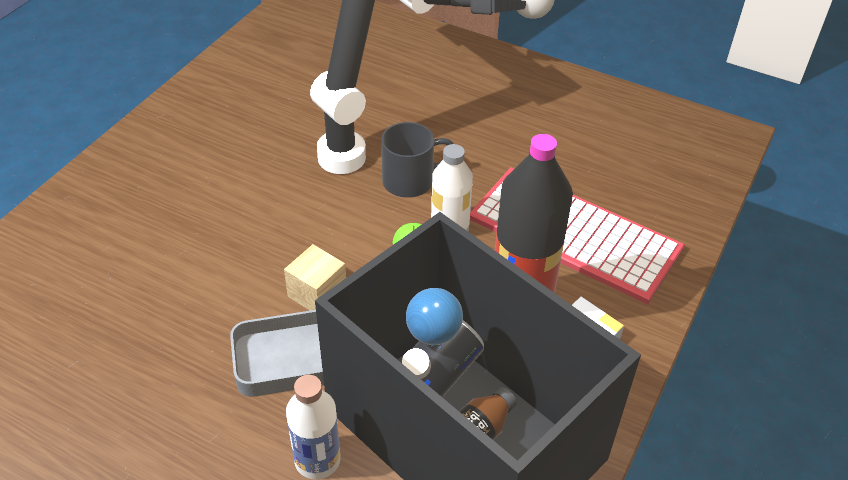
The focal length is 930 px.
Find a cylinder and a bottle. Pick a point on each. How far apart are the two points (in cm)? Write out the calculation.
Cylinder: pixel (417, 362), depth: about 106.8 cm
Bottle: pixel (535, 213), depth: about 110.9 cm
Difference in the image plane: about 22.3 cm
Depth difference = 110.9 - 106.8 = 4.1 cm
Distance = sqrt(difference in the image plane^2 + depth difference^2) = sqrt(22.3^2 + 4.1^2) = 22.7 cm
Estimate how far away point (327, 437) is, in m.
1.068
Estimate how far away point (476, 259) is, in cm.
110.9
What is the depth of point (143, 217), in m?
1.422
